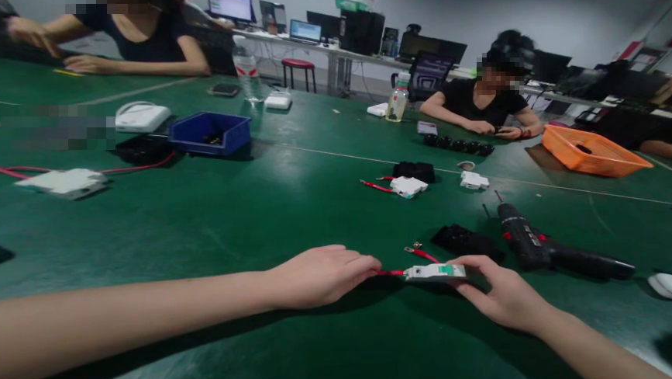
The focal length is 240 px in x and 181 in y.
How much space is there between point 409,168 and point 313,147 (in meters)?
0.27

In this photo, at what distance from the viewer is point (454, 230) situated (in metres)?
0.37

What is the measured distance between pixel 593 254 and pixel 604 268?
0.106 feet

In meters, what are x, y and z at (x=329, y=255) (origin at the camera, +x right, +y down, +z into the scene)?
(-0.005, 0.104, 0.291)

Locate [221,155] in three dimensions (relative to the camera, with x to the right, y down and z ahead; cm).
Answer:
(-22.7, -9.3, 58.5)

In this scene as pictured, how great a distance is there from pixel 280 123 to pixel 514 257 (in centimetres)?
78.0

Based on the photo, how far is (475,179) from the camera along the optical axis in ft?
1.80

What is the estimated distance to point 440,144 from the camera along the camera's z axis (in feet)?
2.43

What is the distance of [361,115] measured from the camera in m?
0.95

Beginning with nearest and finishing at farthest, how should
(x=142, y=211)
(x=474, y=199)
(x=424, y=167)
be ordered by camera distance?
1. (x=142, y=211)
2. (x=474, y=199)
3. (x=424, y=167)

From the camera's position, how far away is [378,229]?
1.314ft

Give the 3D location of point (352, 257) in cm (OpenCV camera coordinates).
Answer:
(2.1, 10.7, 28.4)

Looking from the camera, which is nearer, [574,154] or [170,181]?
[170,181]

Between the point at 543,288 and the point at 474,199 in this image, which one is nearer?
the point at 543,288

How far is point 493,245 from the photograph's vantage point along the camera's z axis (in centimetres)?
35.4

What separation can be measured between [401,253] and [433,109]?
0.94m

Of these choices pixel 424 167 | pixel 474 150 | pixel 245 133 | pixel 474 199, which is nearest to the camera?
pixel 474 199

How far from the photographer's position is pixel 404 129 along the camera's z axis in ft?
2.83

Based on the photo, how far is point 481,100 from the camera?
105.8 cm

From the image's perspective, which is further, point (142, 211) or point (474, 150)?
point (474, 150)

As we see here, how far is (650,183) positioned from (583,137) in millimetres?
328

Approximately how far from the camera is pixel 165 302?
0.867ft

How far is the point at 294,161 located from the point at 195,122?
24.4 cm
